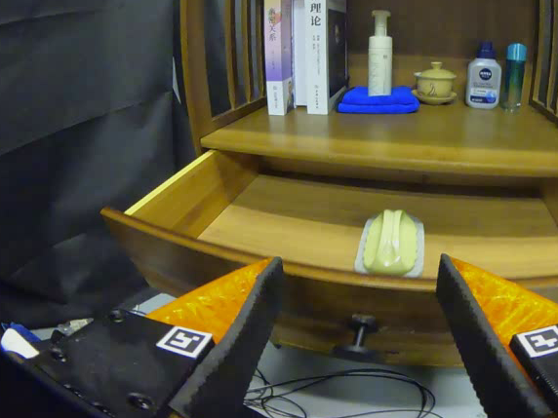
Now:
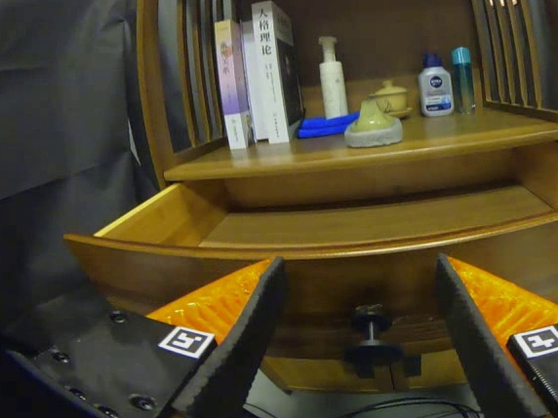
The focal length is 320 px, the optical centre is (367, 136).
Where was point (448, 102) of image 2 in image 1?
[493, 97]
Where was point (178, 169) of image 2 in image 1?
[213, 135]
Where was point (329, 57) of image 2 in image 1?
[380, 31]
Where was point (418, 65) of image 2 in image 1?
[471, 52]
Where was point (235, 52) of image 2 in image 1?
[283, 19]
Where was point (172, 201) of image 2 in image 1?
[205, 168]
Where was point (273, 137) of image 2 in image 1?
[312, 107]
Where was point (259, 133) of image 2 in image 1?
[298, 100]
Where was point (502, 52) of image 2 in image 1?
out of view
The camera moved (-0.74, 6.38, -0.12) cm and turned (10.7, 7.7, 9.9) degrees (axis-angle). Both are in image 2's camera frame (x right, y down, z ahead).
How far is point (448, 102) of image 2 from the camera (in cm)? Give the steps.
In image 1: (493, 97)
Lens distortion: too large to triangulate
Depth by eye ≈ 59.1 cm
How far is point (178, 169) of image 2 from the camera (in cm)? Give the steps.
In image 1: (213, 135)
Lens distortion: too large to triangulate
Depth by eye ≈ 36.4 cm
